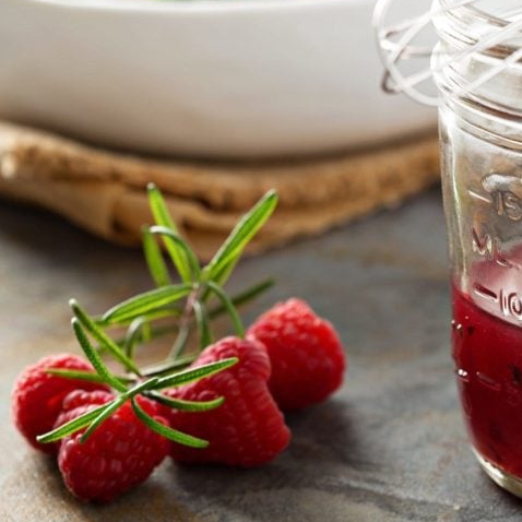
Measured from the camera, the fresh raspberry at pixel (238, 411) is 16.9 inches away.
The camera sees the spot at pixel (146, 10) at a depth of 20.8 inches.
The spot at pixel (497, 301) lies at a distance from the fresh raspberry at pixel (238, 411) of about 2.3 inches.
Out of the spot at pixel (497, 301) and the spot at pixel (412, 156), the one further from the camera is the spot at pixel (412, 156).
